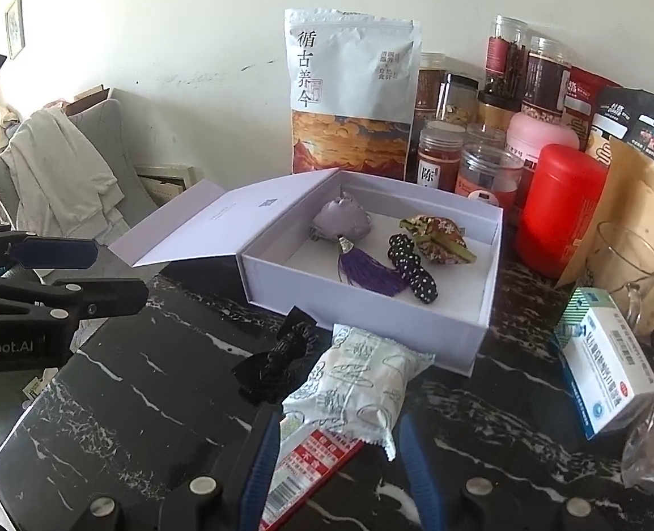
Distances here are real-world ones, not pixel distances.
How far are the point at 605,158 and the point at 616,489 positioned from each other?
39.4 cm

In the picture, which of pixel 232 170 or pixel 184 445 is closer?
pixel 184 445

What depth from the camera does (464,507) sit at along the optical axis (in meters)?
0.063

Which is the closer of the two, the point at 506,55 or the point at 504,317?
the point at 504,317

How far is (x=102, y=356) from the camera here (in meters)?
0.300

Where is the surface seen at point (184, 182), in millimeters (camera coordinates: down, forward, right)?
(-265, 986, -431)

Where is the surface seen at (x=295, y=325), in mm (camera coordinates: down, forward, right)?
(53, 308, -28)

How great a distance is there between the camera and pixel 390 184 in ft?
1.498

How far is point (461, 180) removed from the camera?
43.1 cm

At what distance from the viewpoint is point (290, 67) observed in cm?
45.5

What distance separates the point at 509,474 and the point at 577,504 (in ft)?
0.629

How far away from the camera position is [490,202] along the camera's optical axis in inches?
16.16

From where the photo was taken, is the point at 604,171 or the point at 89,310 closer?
the point at 89,310

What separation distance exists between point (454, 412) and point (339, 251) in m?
0.217

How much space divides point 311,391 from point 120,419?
0.582ft

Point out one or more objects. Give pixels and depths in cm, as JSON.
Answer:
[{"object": "open white box", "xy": [461, 343], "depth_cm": 25.8}, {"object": "purple tassel", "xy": [344, 217], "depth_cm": 39.4}, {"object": "medicine box", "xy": [608, 365], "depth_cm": 20.5}, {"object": "red-white sachet", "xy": [307, 472], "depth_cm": 20.4}, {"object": "black dotted hair clip", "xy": [411, 270], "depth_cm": 35.0}, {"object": "black scrunchie", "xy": [279, 360], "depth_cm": 27.7}]

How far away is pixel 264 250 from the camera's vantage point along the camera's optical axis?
0.355 metres

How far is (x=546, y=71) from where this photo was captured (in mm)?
340
